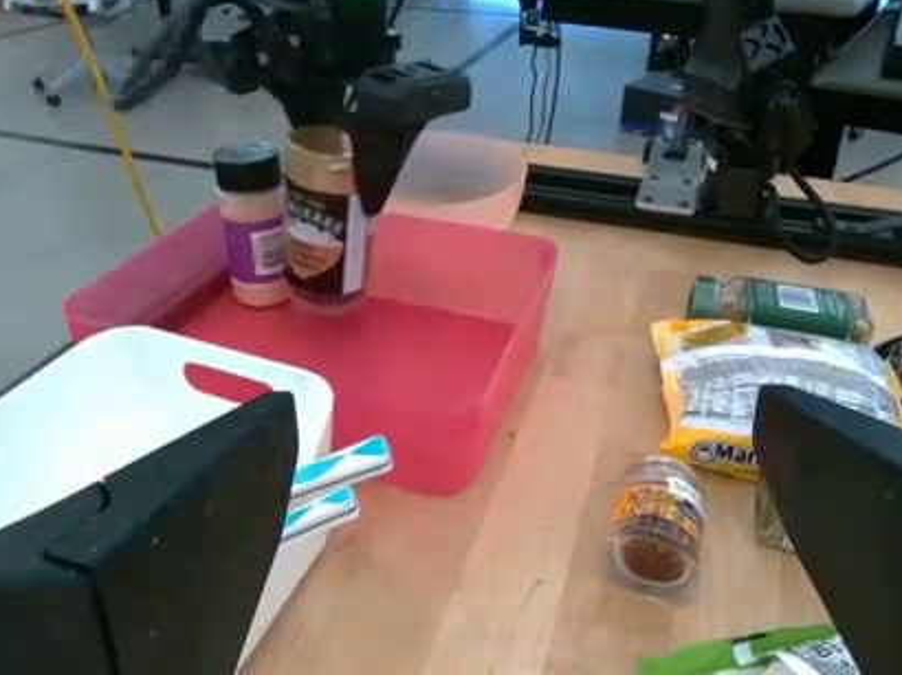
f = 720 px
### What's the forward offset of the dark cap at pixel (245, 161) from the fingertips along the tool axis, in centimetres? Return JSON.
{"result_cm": 37.3}

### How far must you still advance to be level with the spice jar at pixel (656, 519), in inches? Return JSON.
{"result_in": 6.2}

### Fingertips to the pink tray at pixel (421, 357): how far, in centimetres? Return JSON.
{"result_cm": 36.5}

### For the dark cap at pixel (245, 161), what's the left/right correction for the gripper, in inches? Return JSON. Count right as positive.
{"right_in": -5.9}

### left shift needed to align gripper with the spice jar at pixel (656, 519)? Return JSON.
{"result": false}

